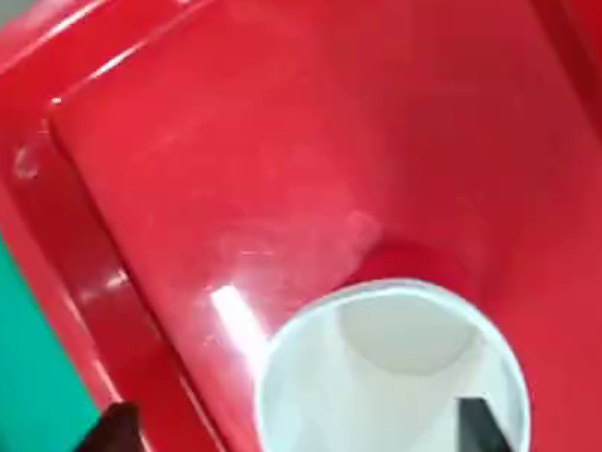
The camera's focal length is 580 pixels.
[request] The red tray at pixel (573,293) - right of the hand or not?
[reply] Yep
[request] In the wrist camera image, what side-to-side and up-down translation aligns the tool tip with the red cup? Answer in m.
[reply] Needs 0.023 m right and 0.024 m down to point at the red cup.
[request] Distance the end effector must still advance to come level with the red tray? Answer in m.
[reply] 0.074 m ahead.
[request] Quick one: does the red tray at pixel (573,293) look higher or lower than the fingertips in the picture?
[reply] The red tray at pixel (573,293) is higher in the picture.
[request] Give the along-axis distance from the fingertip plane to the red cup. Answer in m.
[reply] Approx. 0.047 m.
